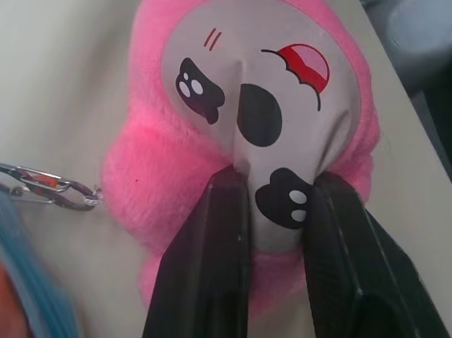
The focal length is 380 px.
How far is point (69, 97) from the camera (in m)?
0.140
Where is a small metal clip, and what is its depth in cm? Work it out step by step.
Position in the image: (51, 188)
Opposite edges: (36, 202), (44, 172)
Size in pixels = sqrt((44 - 36)^2 + (202 - 172)^2) = 31 px
Real size: about 1.1 cm
Distance from the camera = focal length * real size / size in pixels = 380 * 1.1 / 31 = 13.5 cm
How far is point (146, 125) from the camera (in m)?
0.097
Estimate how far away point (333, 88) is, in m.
0.086
